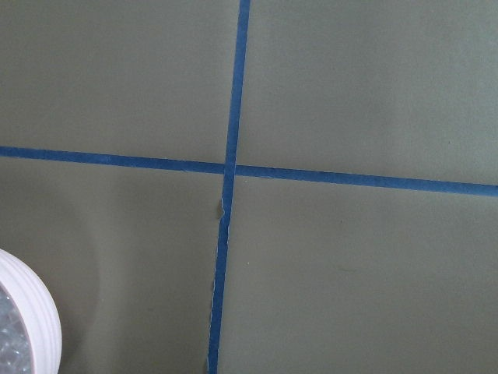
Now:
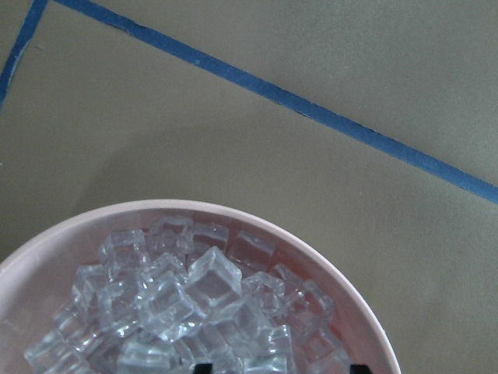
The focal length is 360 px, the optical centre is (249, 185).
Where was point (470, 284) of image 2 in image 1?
[160, 228]
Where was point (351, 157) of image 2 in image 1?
[54, 173]
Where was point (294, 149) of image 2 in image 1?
[17, 181]
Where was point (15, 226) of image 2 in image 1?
out of view
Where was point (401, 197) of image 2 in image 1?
[95, 187]
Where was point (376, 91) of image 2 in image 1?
[55, 126]
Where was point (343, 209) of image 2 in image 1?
[61, 208]
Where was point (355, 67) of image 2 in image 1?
[37, 116]
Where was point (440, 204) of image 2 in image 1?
[121, 182]
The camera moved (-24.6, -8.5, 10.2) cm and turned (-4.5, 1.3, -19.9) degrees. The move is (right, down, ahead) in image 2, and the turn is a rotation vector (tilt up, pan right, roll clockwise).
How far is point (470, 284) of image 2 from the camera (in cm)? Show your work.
Same point in image 1: (160, 228)
Lens distortion: small
Corrected for the turn = (160, 228) rotated by (4.5, -1.3, 19.9) degrees = (147, 166)
Shift in x = 147 − 470 = -323 px
Pixels from centre = 147 − 249 = -102 px
Depth = (focal length × move right − pixels from centre × move ahead) ÷ shift = (360 × (-24.6) − (-102) × 10.2) ÷ (-323) = (-8856 − (-1040.4)) ÷ (-323) = -7815.6 ÷ (-323) = 24.2 cm
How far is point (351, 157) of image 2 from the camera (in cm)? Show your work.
Same point in image 1: (54, 173)
Lens distortion: small
Corrected for the turn = (54, 173) rotated by (4.5, -1.3, 19.9) degrees = (62, 76)
Shift in x = 62 − 351 = -289 px
Pixels from centre = 62 − 249 = -187 px
Depth = (focal length × move right − pixels from centre × move ahead) ÷ shift = (360 × (-24.6) − (-187) × 10.2) ÷ (-289) = (-8856 − (-1907.4)) ÷ (-289) = -6948.6 ÷ (-289) = 24.0 cm
